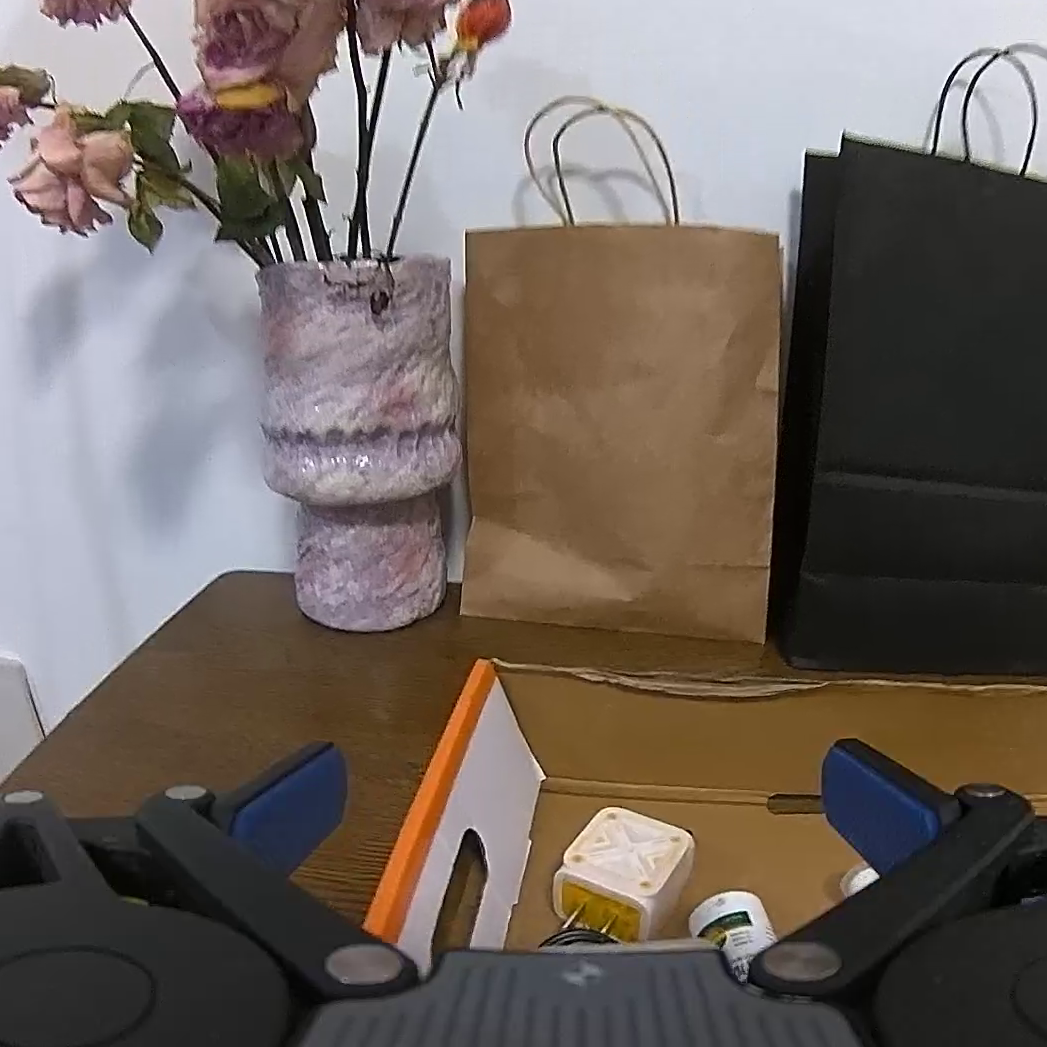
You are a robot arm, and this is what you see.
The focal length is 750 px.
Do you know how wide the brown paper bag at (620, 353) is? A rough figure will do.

Width-wise, the brown paper bag at (620, 353) comes in at 8 inches.

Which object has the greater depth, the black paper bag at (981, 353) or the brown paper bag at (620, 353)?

Between the black paper bag at (981, 353) and the brown paper bag at (620, 353), the greater distance from the camera belongs to the brown paper bag.

